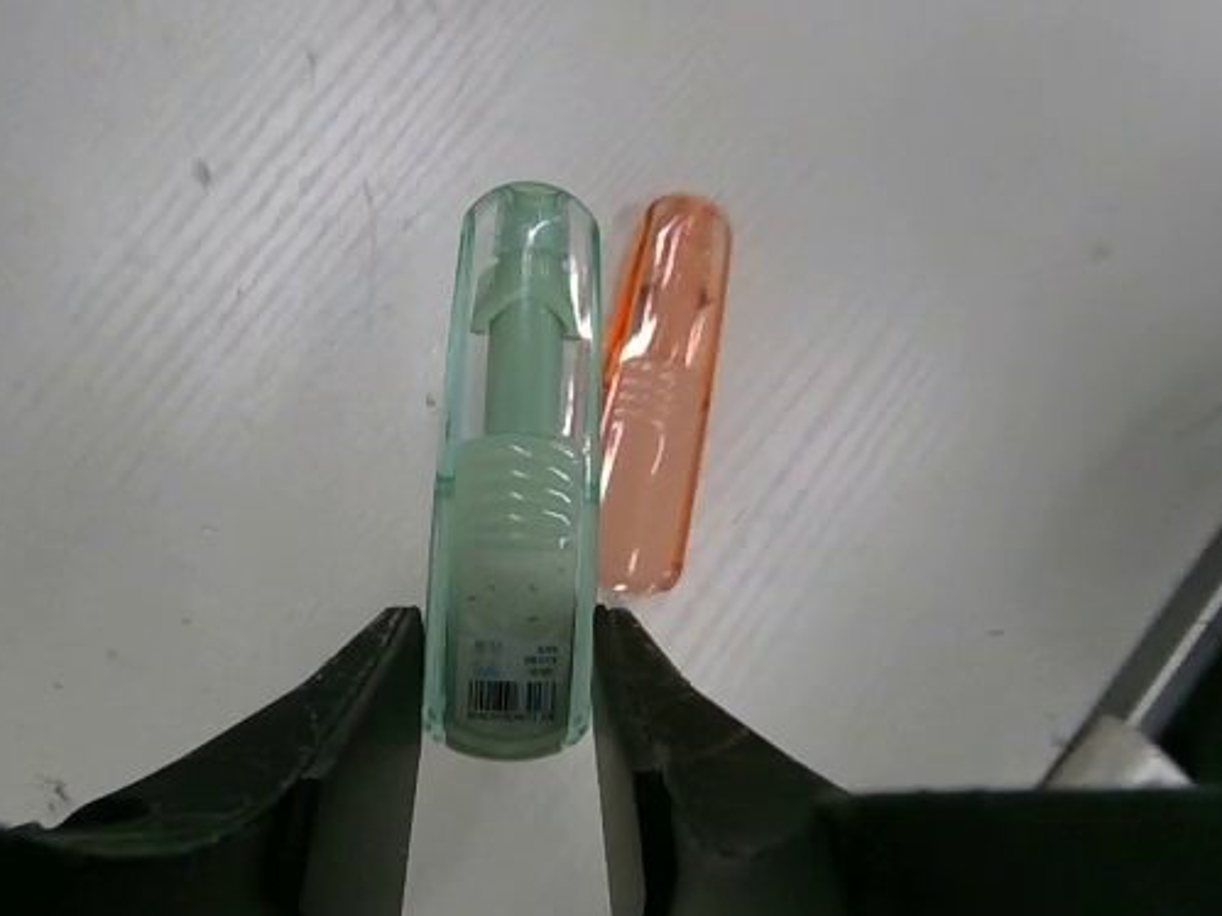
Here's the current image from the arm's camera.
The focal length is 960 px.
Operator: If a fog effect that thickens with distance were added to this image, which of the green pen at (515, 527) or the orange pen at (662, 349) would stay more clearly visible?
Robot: the green pen
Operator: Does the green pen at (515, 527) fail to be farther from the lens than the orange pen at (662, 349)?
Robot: yes
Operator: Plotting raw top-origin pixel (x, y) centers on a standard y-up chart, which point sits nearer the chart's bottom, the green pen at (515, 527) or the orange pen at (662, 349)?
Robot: the orange pen
